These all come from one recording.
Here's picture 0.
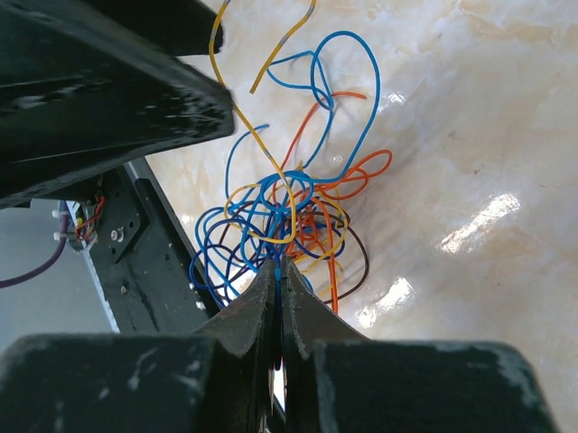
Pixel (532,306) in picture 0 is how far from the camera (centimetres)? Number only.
16.2
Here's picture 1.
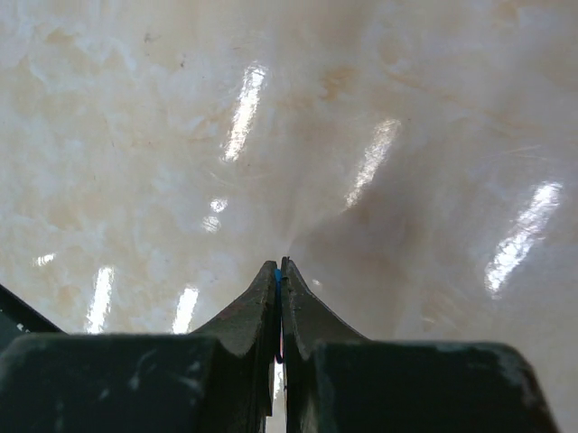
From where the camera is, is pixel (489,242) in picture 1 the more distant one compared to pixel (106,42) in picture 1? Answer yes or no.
No
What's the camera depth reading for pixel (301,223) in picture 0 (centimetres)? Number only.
22.3
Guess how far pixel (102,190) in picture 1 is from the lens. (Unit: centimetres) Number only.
19.8
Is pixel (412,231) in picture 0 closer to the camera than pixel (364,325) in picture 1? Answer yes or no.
No
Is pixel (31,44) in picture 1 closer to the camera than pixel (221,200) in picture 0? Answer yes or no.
Yes
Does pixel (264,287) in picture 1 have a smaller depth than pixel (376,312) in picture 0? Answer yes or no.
Yes
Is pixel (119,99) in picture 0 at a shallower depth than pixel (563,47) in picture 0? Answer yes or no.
Yes
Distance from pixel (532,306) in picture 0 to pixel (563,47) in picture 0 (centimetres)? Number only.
11.9
